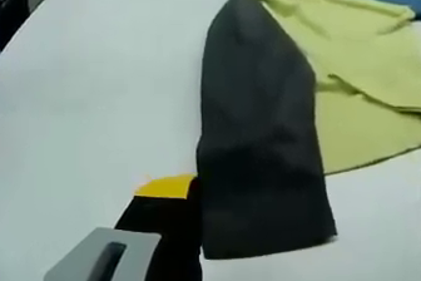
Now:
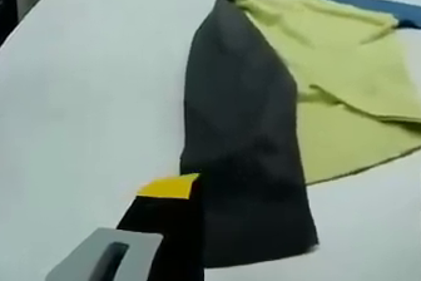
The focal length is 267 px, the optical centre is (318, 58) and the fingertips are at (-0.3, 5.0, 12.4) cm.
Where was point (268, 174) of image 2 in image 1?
[286, 164]
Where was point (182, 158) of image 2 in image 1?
[198, 148]
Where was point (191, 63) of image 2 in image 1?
[207, 53]
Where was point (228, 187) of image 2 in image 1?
[240, 180]
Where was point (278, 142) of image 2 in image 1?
[296, 131]
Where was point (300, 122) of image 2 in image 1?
[318, 111]
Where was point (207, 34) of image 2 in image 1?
[224, 24]
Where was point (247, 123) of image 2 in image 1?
[264, 112]
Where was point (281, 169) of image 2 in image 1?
[298, 159]
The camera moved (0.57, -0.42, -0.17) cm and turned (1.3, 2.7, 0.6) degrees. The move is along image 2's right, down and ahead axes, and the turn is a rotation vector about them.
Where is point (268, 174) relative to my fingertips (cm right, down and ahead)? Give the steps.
Match in image 1: (286, 164)
Lens distortion: too large to triangulate
Estimated depth ≈ 17.9 cm
Right of the camera ≈ -3.6 cm
Down from the camera ≈ 8.5 cm
Offset = (right, down, depth) - fingertips = (-3.6, 8.5, 17.9) - (-0.3, 5.0, 12.4) = (-3.3, 3.5, 5.5) cm
Between the fingers? no
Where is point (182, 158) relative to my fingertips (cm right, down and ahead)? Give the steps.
Match in image 1: (198, 148)
Lens distortion: too large to triangulate
Estimated depth ≈ 17.0 cm
Right of the camera ≈ -10.1 cm
Down from the camera ≈ 7.4 cm
Offset = (right, down, depth) - fingertips = (-10.1, 7.4, 17.0) - (-0.3, 5.0, 12.4) = (-9.8, 2.4, 4.6) cm
Between the fingers? no
